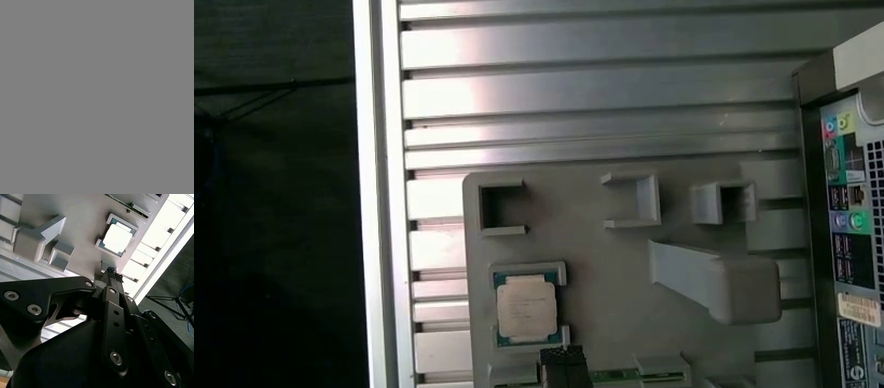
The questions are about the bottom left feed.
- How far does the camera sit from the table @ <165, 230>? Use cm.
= 29.4
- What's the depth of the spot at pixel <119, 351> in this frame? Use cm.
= 6.7
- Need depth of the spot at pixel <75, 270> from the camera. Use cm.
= 34.2
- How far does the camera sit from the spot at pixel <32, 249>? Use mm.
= 175
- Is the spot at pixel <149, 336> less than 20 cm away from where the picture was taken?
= yes
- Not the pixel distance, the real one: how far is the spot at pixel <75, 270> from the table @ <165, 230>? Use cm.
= 19.2
